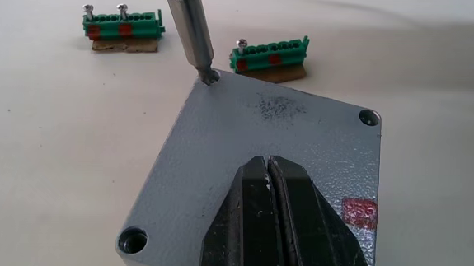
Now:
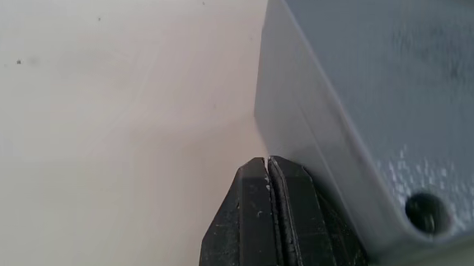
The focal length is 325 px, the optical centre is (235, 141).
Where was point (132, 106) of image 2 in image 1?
[43, 196]
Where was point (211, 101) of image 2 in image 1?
[112, 182]
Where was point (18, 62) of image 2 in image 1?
out of view
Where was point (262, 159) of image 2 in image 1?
on the gripper
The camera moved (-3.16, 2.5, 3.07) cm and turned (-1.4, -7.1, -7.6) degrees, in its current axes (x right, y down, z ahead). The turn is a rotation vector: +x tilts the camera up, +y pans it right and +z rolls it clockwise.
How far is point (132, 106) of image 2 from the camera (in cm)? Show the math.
Match in image 1: (43, 196)
Lens distortion: small
Corrected for the turn = (43, 196) rotated by (1.4, 7.1, 7.6) degrees = (90, 163)
Shift in y = 163 - 106 = 57 px
Pixels from centre = 163 - 141 = 22 px
Depth = (focal length × move down - pixels from centre × move ahead) / shift = (325 × 2.5 - 22 × 3.07) / 57 = (812.5 - 67.54) / 57 = 744.96 / 57 = 13.1 cm
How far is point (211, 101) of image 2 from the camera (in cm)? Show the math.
Match in image 1: (112, 182)
Lens distortion: small
Corrected for the turn = (112, 182) rotated by (1.4, 7.1, 7.6) degrees = (153, 159)
Shift in x = 153 - 211 = -58 px
Pixels from centre = 153 - 235 = -82 px
Depth = (focal length × move right - pixels from centre × move ahead) / shift = (325 × (-3.16) - (-82) × 3.07) / (-58) = (-1027 - (-251.74)) / (-58) = -775.26 / (-58) = 13.4 cm
